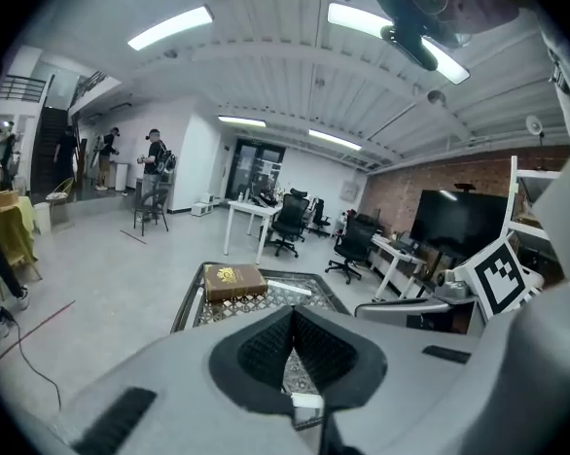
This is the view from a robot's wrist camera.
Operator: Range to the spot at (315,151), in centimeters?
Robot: Seen from the camera, the spot at (315,151) lies at a depth of 440.4 centimeters.
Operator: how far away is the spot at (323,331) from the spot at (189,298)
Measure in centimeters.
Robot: Between the spot at (189,298) and the spot at (323,331), the distance is 48.9 centimeters.
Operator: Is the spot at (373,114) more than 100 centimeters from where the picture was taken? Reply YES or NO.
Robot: YES
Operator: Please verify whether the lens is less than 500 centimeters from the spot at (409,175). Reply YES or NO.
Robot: YES
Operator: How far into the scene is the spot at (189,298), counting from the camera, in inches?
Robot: Measured from the camera, the spot at (189,298) is 15.5 inches away.
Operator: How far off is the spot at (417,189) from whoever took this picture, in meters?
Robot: The distance between the lens and the spot at (417,189) is 2.255 meters.
